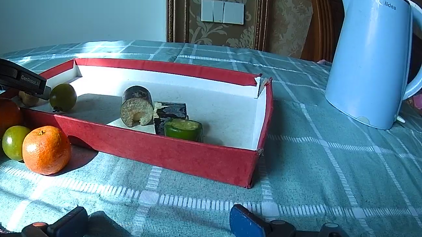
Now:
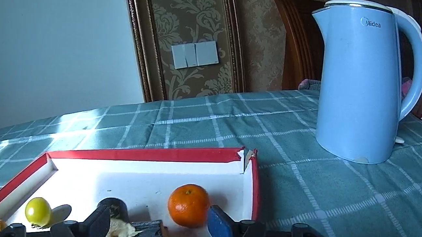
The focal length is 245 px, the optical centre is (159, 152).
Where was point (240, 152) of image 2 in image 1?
[257, 78]
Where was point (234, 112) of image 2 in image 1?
[253, 61]
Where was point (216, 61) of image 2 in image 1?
[241, 22]
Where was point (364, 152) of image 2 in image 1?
[367, 114]
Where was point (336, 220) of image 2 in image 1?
[336, 151]
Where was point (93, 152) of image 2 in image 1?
[120, 61]
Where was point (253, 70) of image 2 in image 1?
[275, 40]
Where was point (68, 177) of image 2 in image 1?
[92, 81]
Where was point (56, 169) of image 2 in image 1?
[80, 76]
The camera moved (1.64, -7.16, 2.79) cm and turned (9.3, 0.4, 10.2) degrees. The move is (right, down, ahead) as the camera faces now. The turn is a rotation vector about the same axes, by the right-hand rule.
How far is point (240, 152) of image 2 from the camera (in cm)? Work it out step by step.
In image 1: (257, 78)
Lens distortion: too large to triangulate
Estimated depth ≈ 28.8 cm
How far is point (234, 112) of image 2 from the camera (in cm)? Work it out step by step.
In image 1: (253, 61)
Lens distortion: too large to triangulate
Estimated depth ≈ 50.6 cm
